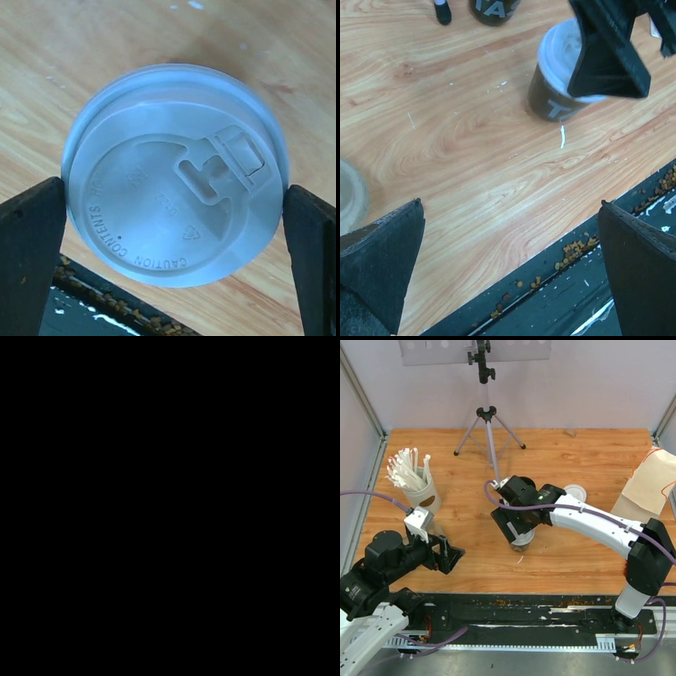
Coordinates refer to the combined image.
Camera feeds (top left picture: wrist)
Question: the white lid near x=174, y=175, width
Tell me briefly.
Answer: 0.080 m

